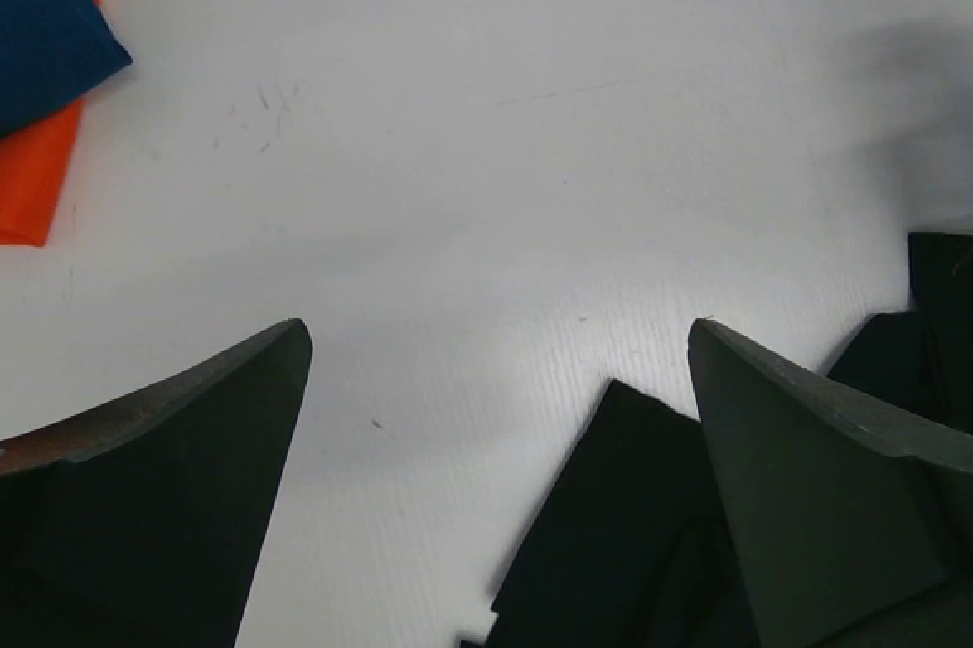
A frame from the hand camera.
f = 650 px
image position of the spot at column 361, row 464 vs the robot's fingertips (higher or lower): lower
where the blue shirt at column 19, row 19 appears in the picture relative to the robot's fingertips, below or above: above
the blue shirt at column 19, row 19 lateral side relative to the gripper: left
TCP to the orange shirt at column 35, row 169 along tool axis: 18.5cm
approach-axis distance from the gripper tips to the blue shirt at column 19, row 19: 22.2cm
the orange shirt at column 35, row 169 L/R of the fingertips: left
